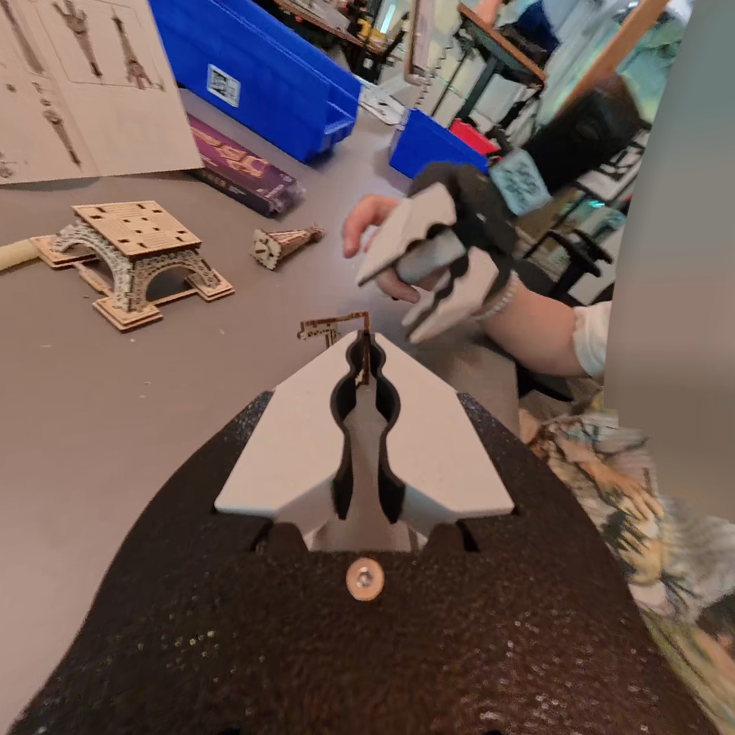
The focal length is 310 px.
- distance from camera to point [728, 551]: 8.1in
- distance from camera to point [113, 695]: 1.5in
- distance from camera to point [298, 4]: 99.5in
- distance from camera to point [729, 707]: 7.0in
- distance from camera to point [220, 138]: 13.9in
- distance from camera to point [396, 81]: 39.5in
